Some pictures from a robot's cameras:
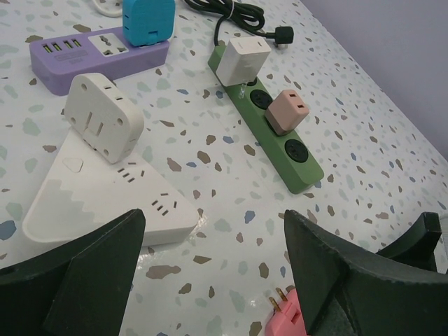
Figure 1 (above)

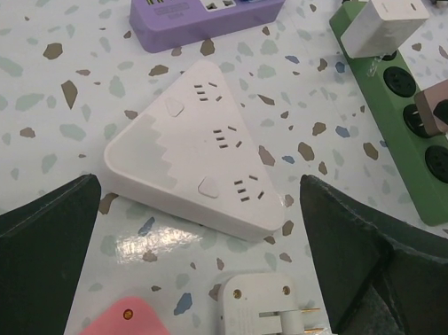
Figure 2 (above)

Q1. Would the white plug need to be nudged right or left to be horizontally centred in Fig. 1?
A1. right

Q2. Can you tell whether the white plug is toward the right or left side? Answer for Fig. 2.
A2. right

